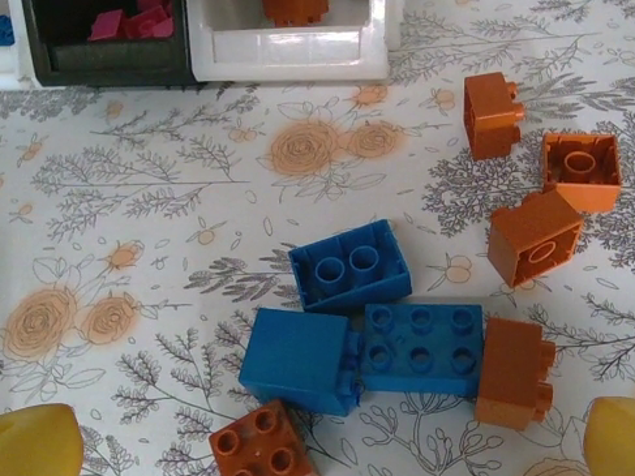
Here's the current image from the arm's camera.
Keeping the small orange-brown plastic brick at (x=266, y=468) visible while masking the orange lego at (x=533, y=238), from which side of the image should a card slide in: left or right?
(A) left
(B) right
Answer: B
If the wrist rolled 180 degrees so the camera is upside down, would the orange lego at (x=533, y=238) show up to the right or left of the small orange-brown plastic brick at (x=266, y=468)?
(A) right
(B) left
Answer: B
